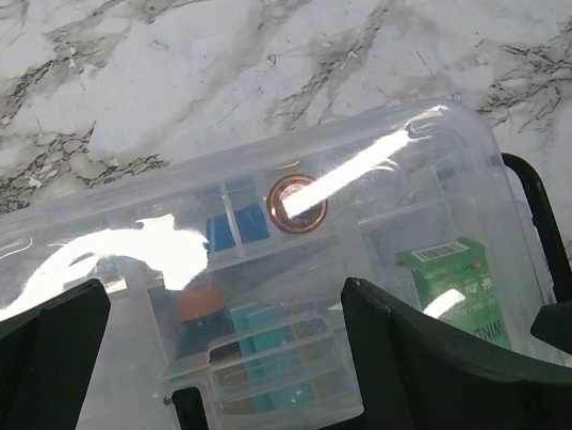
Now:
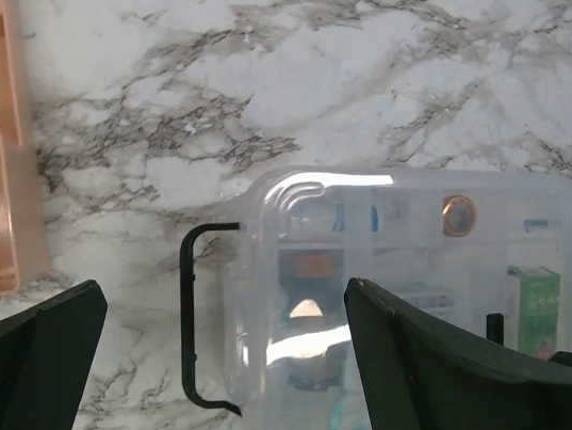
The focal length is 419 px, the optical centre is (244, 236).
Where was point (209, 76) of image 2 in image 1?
[40, 118]
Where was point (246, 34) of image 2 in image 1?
[70, 58]
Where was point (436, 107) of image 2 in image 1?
[334, 55]
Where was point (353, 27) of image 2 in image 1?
[196, 1]
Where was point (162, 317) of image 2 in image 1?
hidden
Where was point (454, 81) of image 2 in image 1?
[351, 15]
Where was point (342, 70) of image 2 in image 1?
[196, 56]
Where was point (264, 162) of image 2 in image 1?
hidden
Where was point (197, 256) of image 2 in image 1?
hidden
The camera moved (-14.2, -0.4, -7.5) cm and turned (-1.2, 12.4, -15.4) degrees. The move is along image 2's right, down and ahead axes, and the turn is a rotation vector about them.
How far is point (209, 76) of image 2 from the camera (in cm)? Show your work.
In image 1: (40, 118)
Lens distortion: small
With the camera's turn undone = (40, 118) rotated by (1.2, -12.4, 15.4) degrees = (-40, 21)
Disparity in x = -40 - 209 = -249 px
Pixels from centre = -40 - 244 = -284 px
Depth = (focal length * move right - pixels from centre * move ahead) / disparity = (419 * (-14.2) - (-284) * (-7.5)) / (-249) = (-5949.8 - 2130) / (-249) = -8079.8 / (-249) = 32.4 cm
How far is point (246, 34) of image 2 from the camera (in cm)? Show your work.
In image 1: (70, 58)
Lens distortion: small
With the camera's turn undone = (70, 58) rotated by (1.2, -12.4, 15.4) degrees = (15, -31)
Disparity in x = 15 - 246 = -231 px
Pixels from centre = 15 - 244 = -229 px
Depth = (focal length * move right - pixels from centre * move ahead) / disparity = (419 * (-14.2) - (-229) * (-7.5)) / (-231) = (-5949.8 - 1717.5) / (-231) = -7667.3 / (-231) = 33.2 cm
